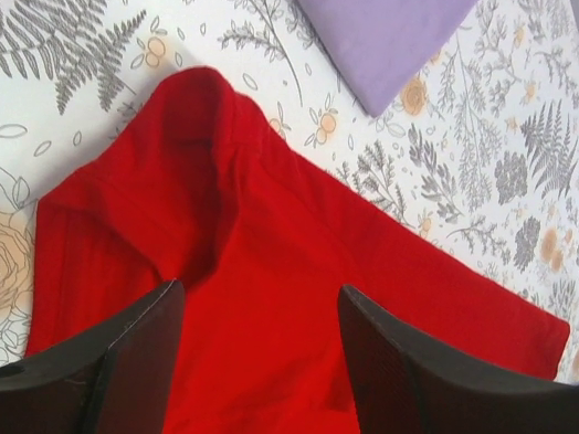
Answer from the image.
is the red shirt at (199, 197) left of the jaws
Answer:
yes
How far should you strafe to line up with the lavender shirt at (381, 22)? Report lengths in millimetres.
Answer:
Maybe 73 mm to the right.
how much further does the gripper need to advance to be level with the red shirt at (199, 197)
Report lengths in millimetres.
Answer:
Still 72 mm.
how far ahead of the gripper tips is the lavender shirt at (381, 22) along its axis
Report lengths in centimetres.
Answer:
18.4 cm ahead.
